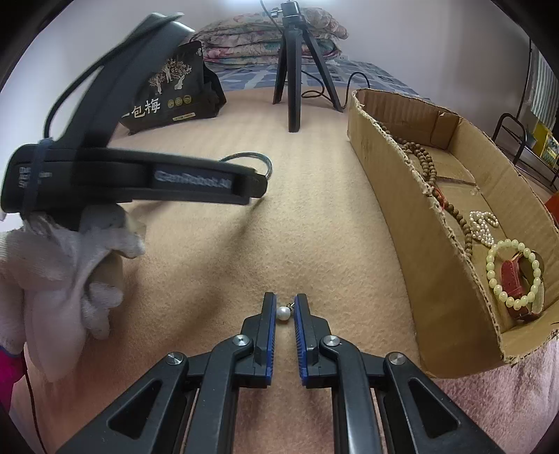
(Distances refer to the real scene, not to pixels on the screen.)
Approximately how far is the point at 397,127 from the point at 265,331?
0.261 m

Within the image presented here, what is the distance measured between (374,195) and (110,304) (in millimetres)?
209

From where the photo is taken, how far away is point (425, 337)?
9.1cm

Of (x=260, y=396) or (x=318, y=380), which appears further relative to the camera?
(x=260, y=396)

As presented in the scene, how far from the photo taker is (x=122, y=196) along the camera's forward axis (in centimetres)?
6.1

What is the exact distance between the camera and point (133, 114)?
0.296 m

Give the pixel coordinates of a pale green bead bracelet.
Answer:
(514, 275)

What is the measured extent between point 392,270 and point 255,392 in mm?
112

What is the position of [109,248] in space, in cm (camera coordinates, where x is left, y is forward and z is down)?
(8.2, 7.8, 0.3)

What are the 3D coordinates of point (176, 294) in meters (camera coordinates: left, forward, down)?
(0.070, 0.128, 0.034)

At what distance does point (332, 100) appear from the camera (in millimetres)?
288

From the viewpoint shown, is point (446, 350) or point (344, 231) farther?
point (344, 231)

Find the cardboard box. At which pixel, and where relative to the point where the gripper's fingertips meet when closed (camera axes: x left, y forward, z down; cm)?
[412,244], offset (-7.2, -2.4, -3.5)

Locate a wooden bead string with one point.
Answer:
(423, 164)

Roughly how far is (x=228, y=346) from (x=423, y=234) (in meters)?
0.101

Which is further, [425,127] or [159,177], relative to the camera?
[425,127]

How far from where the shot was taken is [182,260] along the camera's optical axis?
0.143 meters

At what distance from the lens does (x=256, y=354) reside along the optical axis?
73 mm

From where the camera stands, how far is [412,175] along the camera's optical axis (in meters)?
0.088

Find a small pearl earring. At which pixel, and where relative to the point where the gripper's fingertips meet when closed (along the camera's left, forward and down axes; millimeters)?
[284, 312], offset (0, -14, 2)

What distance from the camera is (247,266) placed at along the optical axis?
13.8 cm
